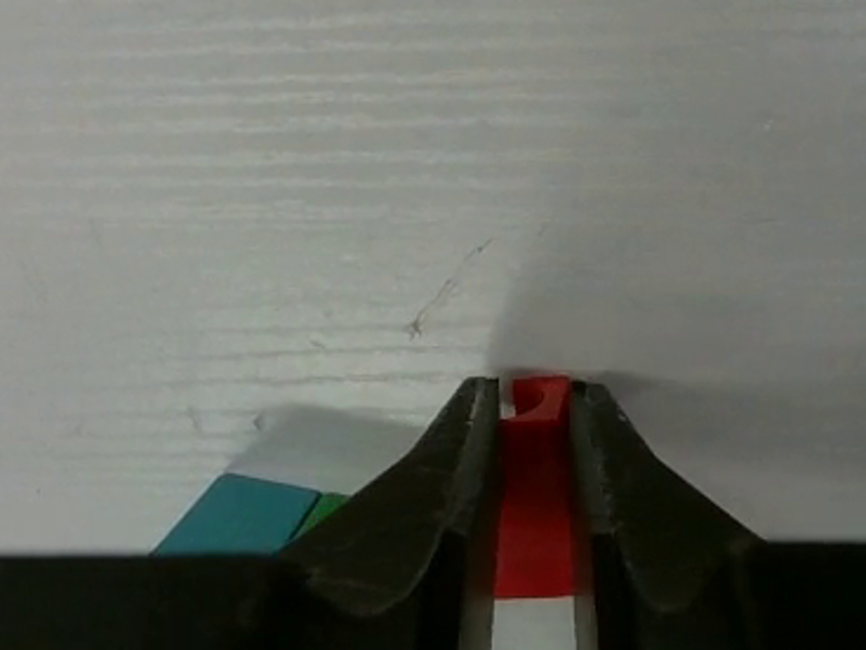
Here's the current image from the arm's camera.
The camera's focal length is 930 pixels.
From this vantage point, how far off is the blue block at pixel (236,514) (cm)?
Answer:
15.7 centimeters
